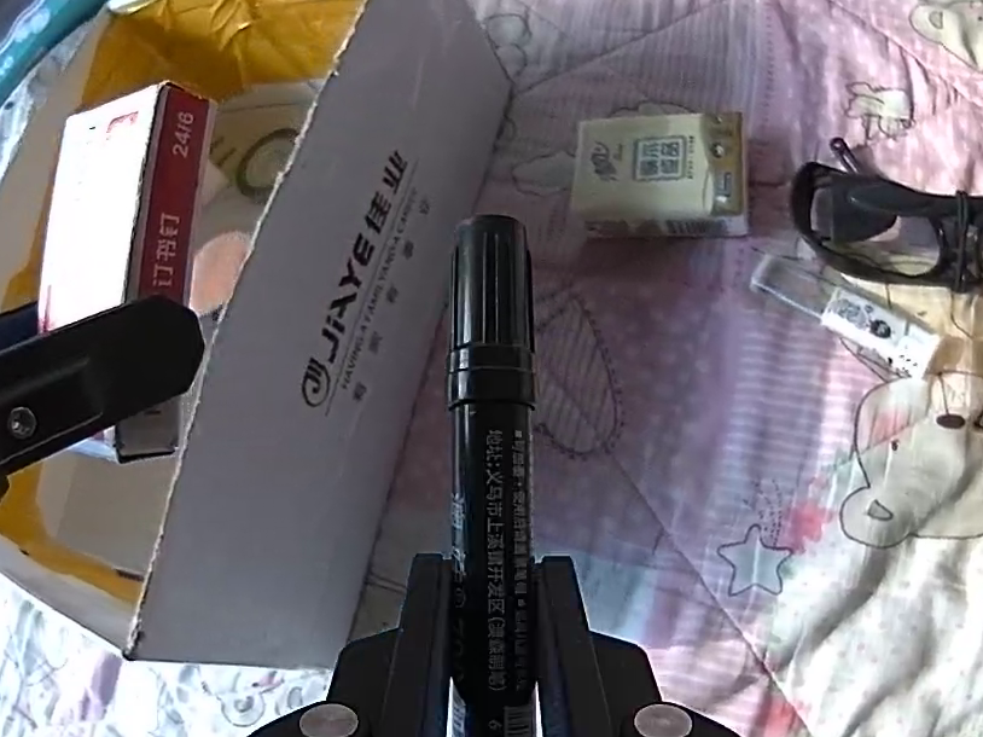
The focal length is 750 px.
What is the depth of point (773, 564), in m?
0.253
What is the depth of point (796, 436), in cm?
26.6
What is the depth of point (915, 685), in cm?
21.7
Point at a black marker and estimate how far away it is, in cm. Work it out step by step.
Pixel: (489, 372)
Opposite edges: (454, 600), (531, 600)
Span in pixels = 531 - 454 = 77 px
Actual span ≈ 1.1 cm
Depth = focal length × actual span / span in pixels = 750 × 1.1 / 77 = 10.7 cm
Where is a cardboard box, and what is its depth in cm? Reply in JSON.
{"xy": [274, 487], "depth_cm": 24.6}
